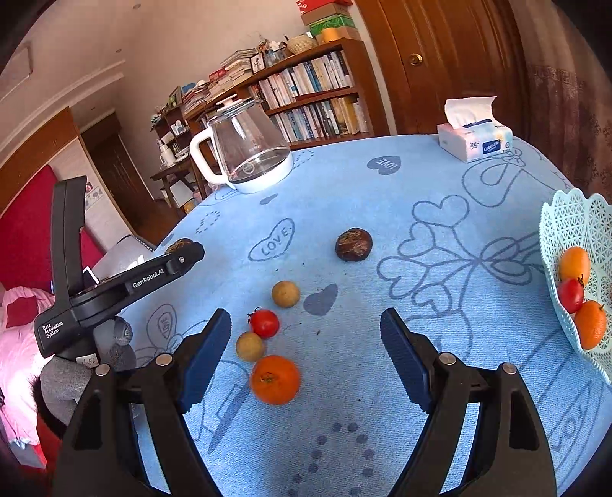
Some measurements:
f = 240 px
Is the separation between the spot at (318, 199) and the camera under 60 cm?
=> Yes
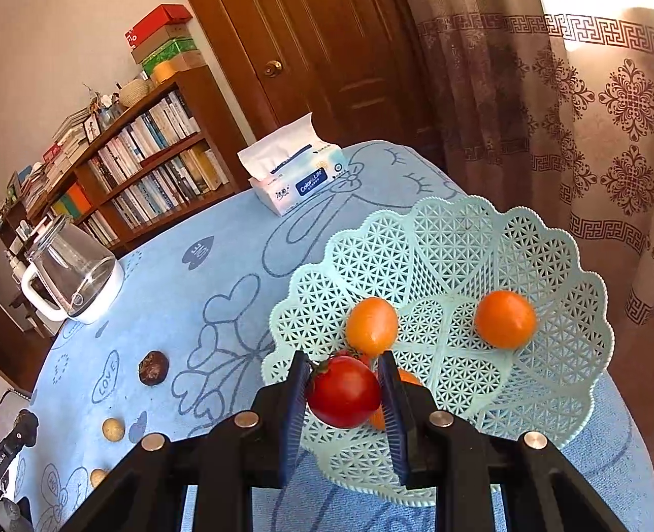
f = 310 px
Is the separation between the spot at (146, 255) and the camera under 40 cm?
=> No
